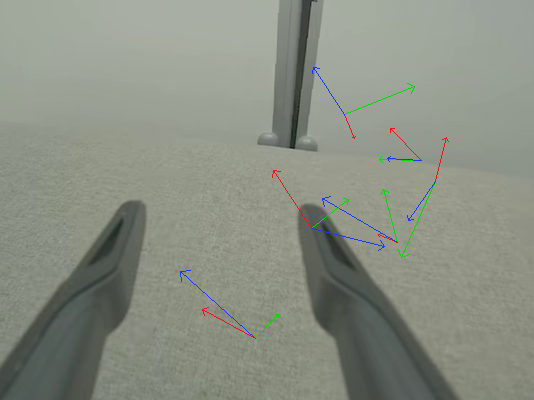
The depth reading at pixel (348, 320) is 0.08 metres.
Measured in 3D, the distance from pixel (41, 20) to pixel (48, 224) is 0.57 metres.
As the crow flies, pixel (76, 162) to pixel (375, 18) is 0.46 metres.
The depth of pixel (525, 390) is 0.20 metres.
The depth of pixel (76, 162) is 0.36 metres.
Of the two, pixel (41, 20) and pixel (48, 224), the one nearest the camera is pixel (48, 224).
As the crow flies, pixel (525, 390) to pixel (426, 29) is 0.51 metres.
